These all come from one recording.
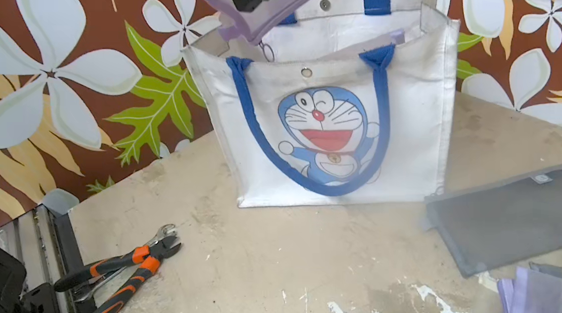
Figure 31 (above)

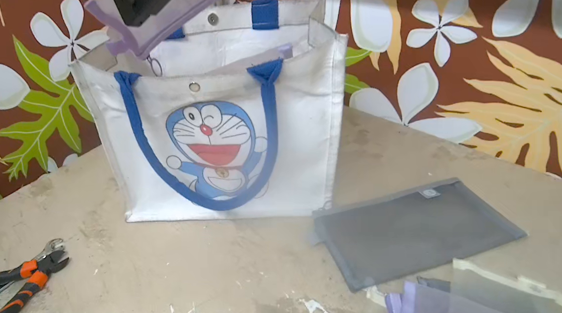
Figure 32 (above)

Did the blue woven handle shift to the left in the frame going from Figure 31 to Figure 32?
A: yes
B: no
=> A
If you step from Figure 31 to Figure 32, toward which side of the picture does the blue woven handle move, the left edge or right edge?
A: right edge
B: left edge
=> B
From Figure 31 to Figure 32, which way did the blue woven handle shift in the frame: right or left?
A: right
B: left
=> B
